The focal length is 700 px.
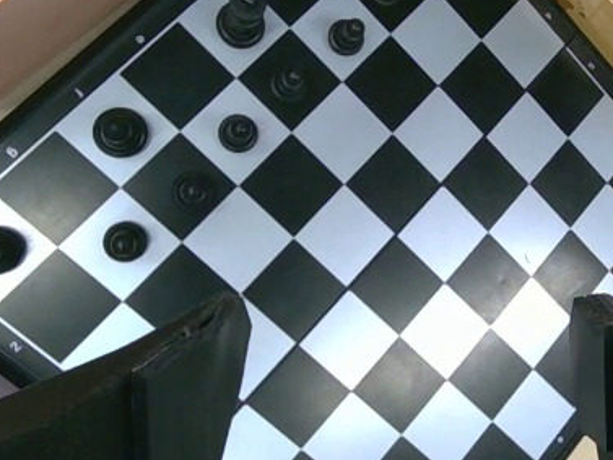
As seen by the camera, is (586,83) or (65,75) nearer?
(65,75)

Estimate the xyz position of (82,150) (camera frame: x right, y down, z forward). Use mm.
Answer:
(-84, -31, 289)

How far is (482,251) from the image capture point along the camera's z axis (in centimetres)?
31.8

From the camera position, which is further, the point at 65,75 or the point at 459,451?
the point at 459,451

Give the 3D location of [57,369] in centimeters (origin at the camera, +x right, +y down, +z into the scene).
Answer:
(-9.1, 5.2, 29.2)

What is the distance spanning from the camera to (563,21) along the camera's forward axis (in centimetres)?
32.2

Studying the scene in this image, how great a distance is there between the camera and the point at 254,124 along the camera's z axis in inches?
11.58

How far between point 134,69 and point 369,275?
0.128m

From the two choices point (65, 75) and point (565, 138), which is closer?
point (65, 75)

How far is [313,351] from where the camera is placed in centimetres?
30.7

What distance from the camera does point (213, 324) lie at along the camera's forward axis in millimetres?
131

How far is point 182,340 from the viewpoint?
0.120m

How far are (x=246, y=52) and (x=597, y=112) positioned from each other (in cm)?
17.1

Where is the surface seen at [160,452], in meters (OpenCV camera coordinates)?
(-0.020, 0.032, 0.110)

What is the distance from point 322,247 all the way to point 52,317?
105mm

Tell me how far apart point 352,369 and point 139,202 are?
11.2 centimetres

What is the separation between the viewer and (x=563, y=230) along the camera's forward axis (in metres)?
0.326

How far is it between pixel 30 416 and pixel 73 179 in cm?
21.2

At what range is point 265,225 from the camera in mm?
302

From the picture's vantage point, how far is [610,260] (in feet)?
1.084

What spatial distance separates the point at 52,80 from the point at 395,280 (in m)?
0.158
